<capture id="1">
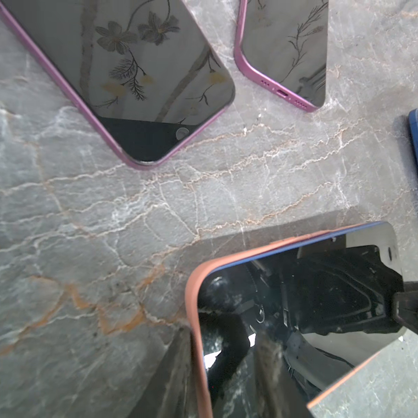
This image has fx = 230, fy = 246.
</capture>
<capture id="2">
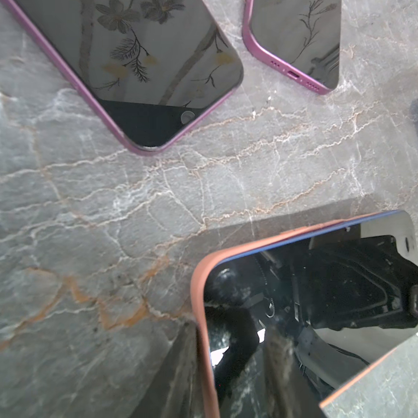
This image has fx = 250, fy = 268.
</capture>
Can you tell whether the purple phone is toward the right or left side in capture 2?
right
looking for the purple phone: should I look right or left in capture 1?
right
